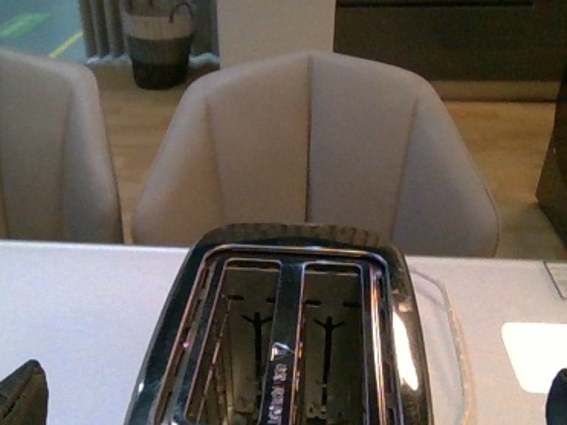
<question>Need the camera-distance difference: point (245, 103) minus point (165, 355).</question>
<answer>534 mm</answer>
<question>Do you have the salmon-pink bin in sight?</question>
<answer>no</answer>
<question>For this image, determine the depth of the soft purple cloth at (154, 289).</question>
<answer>no soft purple cloth in view</answer>
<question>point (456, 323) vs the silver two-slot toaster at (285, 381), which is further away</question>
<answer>point (456, 323)</answer>
